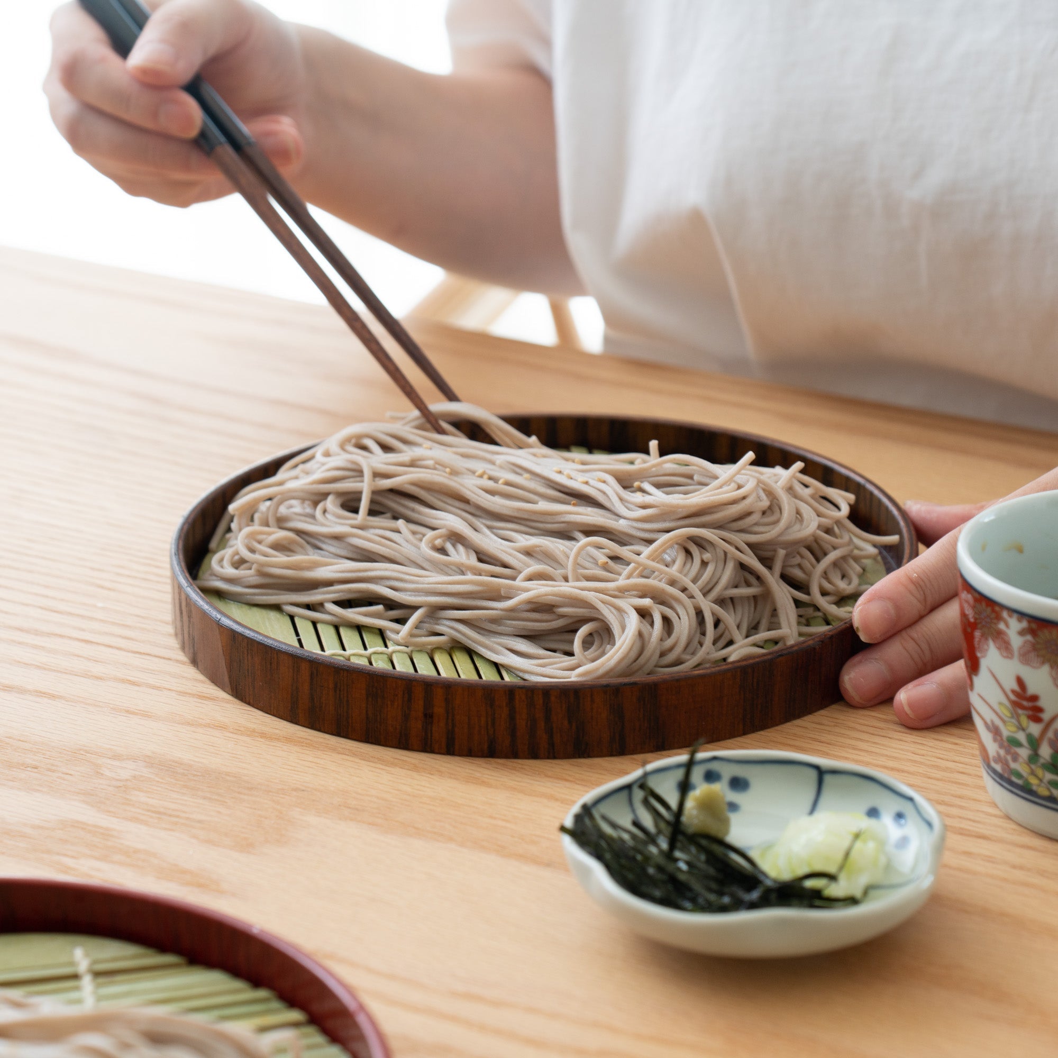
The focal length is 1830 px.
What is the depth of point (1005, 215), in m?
0.795
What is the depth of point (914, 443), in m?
0.820
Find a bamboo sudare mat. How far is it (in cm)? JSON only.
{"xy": [403, 656], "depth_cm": 60.2}
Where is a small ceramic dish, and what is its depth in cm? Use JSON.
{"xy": [762, 823], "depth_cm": 50.4}
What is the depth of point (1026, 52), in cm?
77.9
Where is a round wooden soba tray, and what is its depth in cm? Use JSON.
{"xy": [531, 700], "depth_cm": 55.8}
